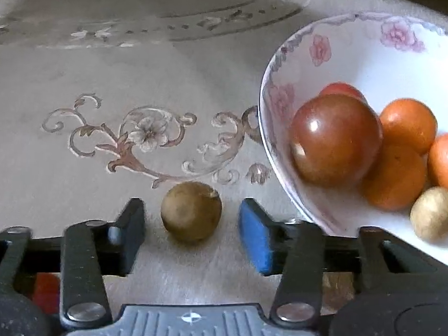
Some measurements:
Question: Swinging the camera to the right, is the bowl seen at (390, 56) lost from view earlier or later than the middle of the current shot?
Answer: later

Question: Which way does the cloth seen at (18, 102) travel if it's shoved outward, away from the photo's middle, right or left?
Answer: left

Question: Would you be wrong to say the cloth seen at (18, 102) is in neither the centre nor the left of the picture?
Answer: yes

